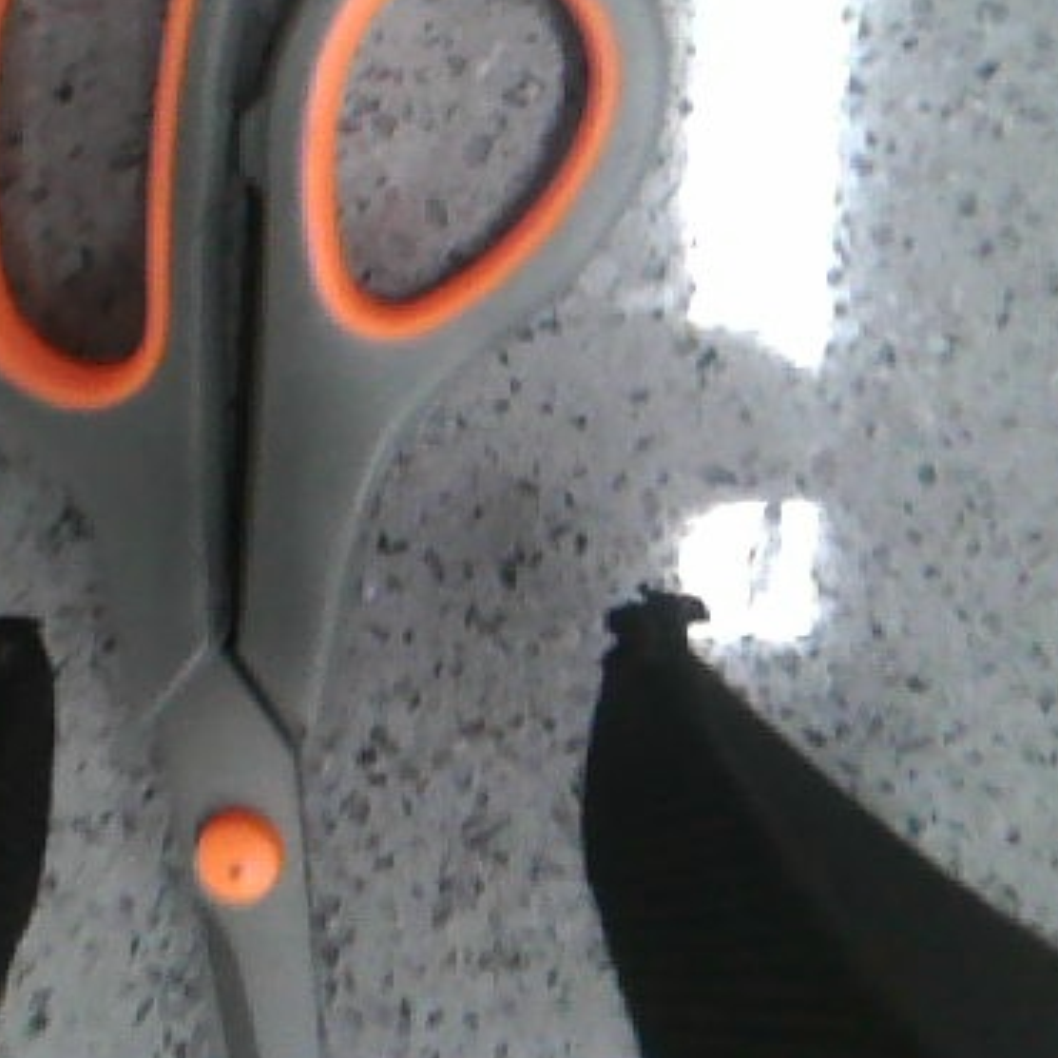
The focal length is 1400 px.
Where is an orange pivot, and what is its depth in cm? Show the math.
Position in the image: (240, 856)
Opposite edges: (239, 805), (239, 905)
Apparent size = 905 − 805 = 100 px
True size ≈ 1.2 cm
Distance from the camera = focal length × true size ÷ apparent size = 1400 × 1.2 ÷ 100 = 16.8 cm
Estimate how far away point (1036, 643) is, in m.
0.16
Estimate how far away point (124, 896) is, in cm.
17.5
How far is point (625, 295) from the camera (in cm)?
15.7
